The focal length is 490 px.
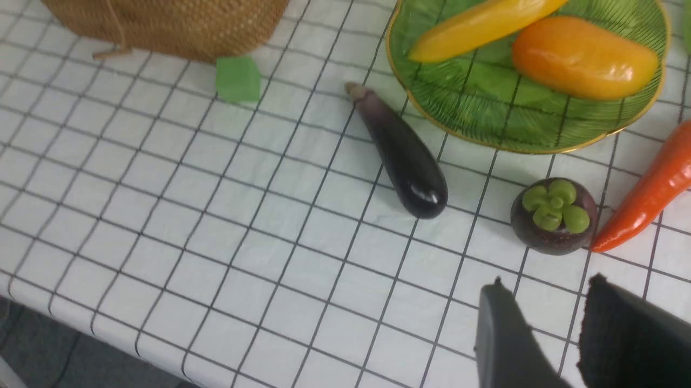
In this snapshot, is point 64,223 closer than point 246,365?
No

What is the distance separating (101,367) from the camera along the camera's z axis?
1.228 meters

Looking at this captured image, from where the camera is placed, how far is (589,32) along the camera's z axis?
1.370 feet

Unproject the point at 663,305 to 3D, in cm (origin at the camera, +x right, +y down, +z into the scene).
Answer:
(24.5, 8.2, 39.2)

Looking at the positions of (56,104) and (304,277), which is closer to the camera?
(304,277)

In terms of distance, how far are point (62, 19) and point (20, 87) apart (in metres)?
0.089

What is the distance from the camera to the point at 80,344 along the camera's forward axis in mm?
1254

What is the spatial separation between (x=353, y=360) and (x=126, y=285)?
21.7cm

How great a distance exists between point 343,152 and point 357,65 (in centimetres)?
10.1

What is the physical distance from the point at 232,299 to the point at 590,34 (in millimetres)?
381

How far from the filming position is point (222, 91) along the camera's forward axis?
477 millimetres

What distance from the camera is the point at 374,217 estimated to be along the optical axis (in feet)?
1.453

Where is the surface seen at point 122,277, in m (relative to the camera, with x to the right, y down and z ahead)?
(-0.212, 0.068, 0.448)

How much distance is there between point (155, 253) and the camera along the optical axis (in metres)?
0.453

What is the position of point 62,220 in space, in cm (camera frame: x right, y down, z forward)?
(-28.4, 1.7, 47.7)

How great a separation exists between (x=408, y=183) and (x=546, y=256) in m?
0.131

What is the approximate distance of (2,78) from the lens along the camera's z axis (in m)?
0.552

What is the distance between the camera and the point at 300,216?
1.478 feet

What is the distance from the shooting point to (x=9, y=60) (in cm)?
56.1

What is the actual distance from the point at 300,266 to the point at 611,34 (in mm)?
334
